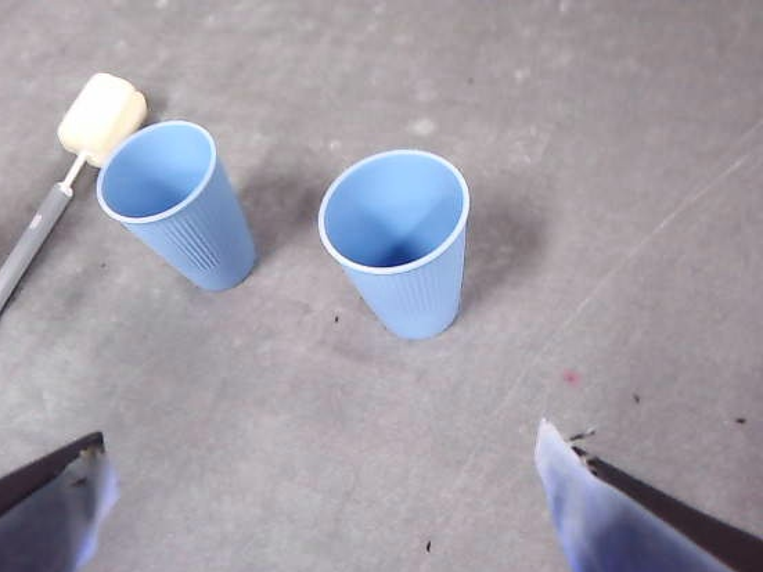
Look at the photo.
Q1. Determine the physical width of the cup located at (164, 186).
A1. I'd say 7.3 centimeters.

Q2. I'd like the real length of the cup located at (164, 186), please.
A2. 11.8 centimeters end to end.

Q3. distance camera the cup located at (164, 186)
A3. The camera is 45.3 centimeters from the cup located at (164, 186).

